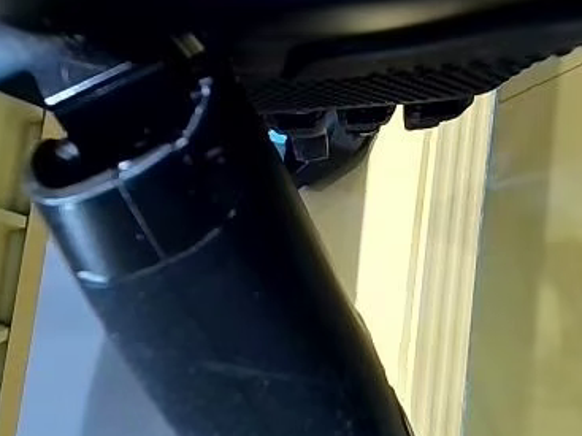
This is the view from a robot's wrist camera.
What is the distance between the camera and the spot at (124,76)?
About 0.053 m
Tell me how much more distant the spot at (471,283) is than the spot at (19,56).
About 0.268 m
What's the length of the vector from the spot at (275,392) to the spot at (471,283)?
About 0.291 m
depth from camera for the spot at (474,70)
About 0.069 m
Kindly provide the distance between the spot at (286,189) and the spot at (474,70).
About 0.033 m
